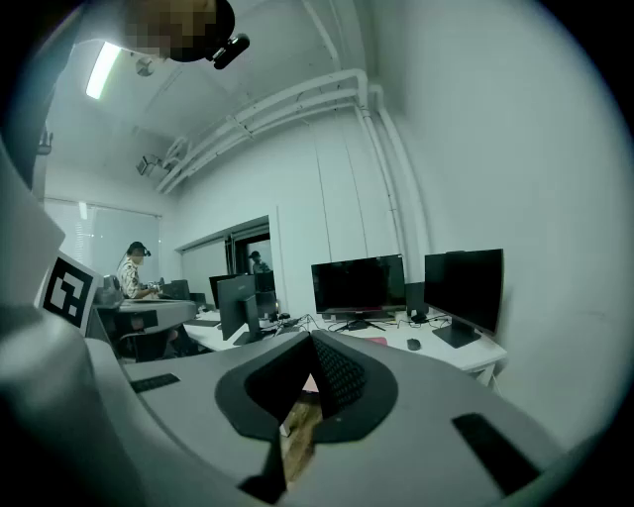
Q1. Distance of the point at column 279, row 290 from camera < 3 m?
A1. Yes.

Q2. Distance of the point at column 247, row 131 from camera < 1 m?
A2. No.

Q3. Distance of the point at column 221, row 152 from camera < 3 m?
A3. Yes.

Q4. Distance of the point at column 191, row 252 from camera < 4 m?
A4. Yes.

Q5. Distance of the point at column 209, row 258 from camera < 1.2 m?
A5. No.

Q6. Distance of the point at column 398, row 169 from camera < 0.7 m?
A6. No.

